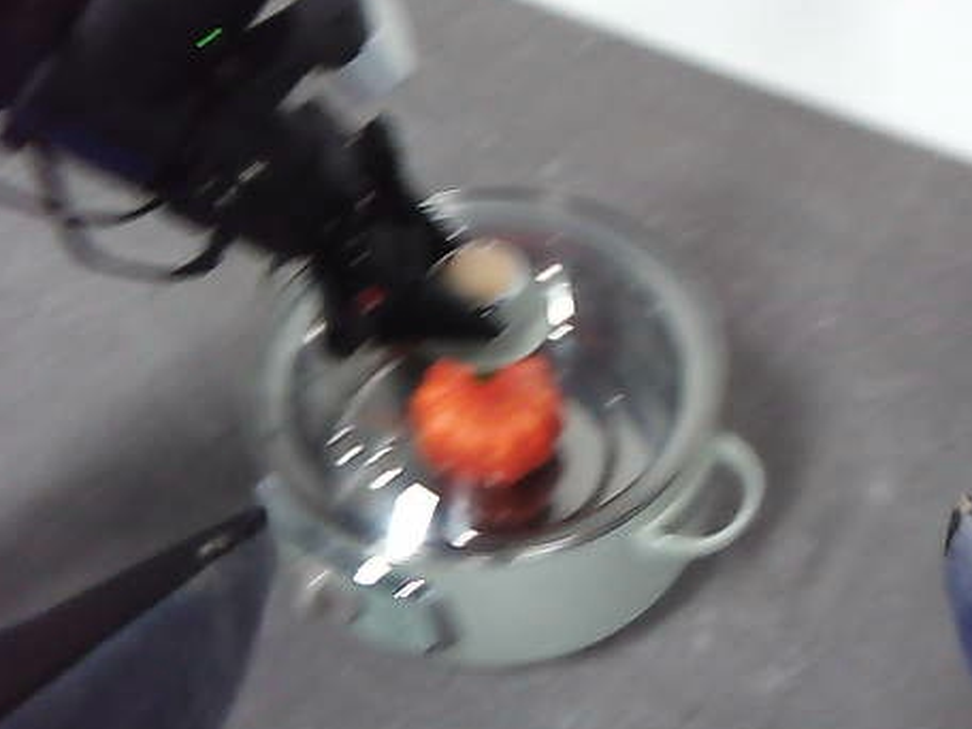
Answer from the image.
Is the separation between the pot near (533, 619) and the tool tip below 710 millimetres? Reply YES or NO. YES.
How far are the gripper fingertips from the orange-red pumpkin near (487, 420) (millimeters)? Number only. 375
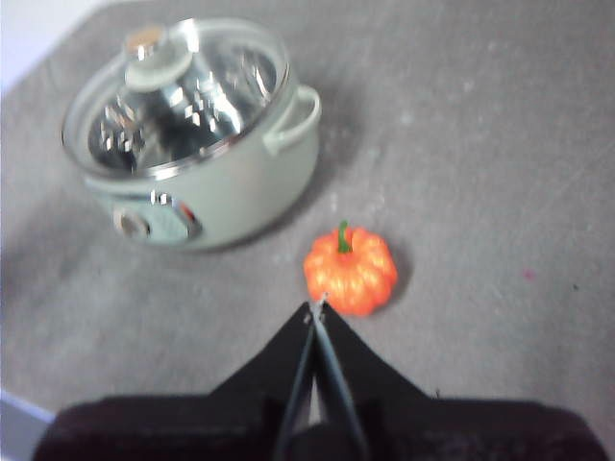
Is the separation between the pot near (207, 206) and the tool tip below 400 millimetres? Reply YES or NO. YES.
How far are the gripper fingertips from the pumpkin (millimeters)? Number only. 236
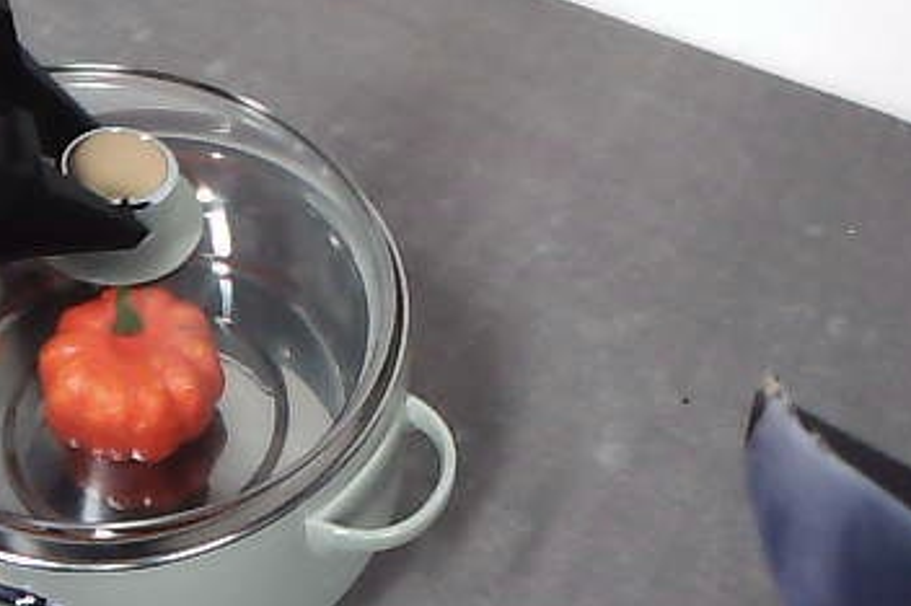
Is the separation between the orange pumpkin near (130, 369) and the tool tip below 800 millimetres? Reply YES or NO. YES.
How far are the gripper fingertips from the pot near (275, 591) (millimeters)? Number only. 352
